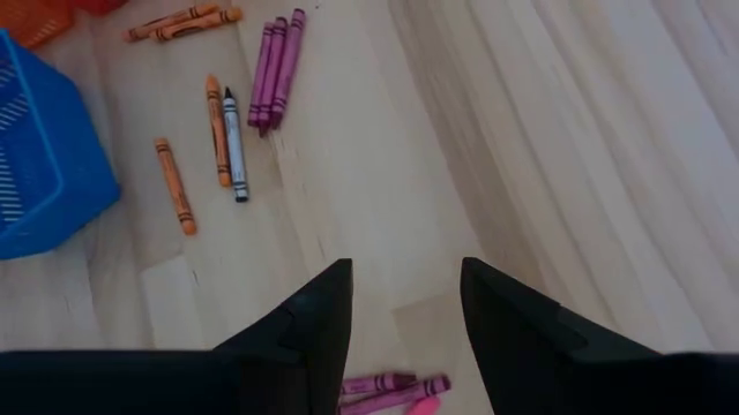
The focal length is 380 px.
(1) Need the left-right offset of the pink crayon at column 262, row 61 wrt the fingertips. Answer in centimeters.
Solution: Left: 9.2 centimetres.
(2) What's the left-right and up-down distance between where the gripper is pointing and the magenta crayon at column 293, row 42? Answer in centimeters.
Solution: Left: 6.9 centimetres, up: 7.4 centimetres.
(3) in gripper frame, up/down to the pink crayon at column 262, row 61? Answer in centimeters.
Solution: Up: 6.0 centimetres.
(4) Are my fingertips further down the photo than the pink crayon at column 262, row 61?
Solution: Yes.
